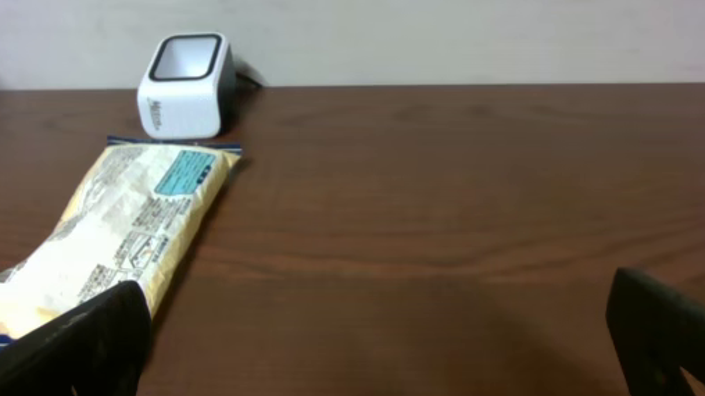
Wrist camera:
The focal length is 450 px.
From the end effector fingertips to the long packet near 121,236 it is 28.9 centimetres.
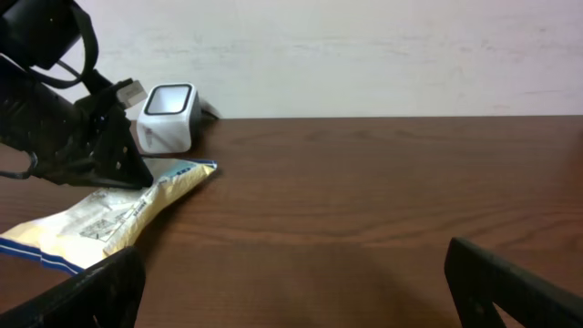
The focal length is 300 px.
From the end effector fingertips to the long packet near 67,240 it is 30.0 centimetres.
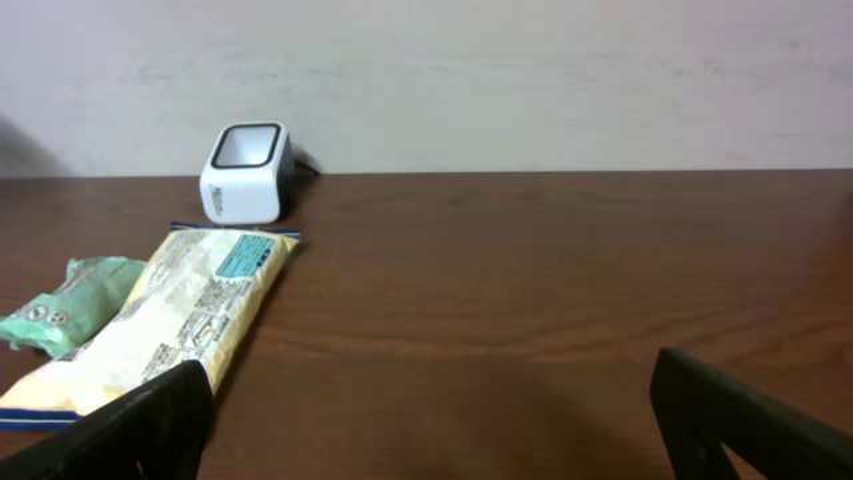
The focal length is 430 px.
From the end effector fingertips to the teal packet near 55,324 it is 35.5 centimetres.
